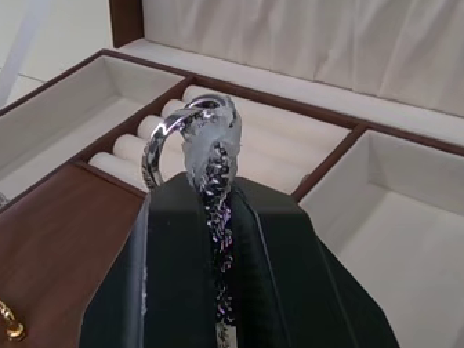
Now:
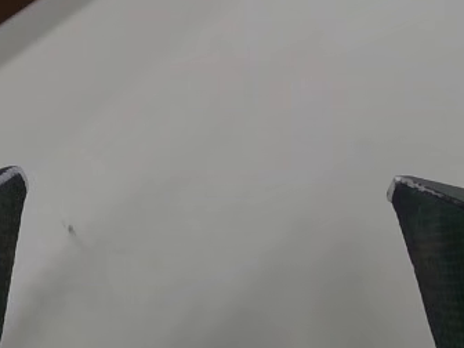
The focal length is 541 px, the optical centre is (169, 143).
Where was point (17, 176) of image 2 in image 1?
on the gripper
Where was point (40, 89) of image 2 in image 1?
out of view
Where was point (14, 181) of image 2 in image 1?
on the gripper
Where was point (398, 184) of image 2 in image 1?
on the gripper
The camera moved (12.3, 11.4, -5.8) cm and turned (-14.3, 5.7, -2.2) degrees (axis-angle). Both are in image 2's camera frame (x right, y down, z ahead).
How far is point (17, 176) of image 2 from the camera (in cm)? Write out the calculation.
Same point in image 1: it moves with the camera, so can't triangulate
Estimated depth ≈ 9.7 cm
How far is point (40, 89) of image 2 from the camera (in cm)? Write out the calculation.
Same point in image 1: out of view, so can't triangulate
Estimated depth ≈ 19.9 cm
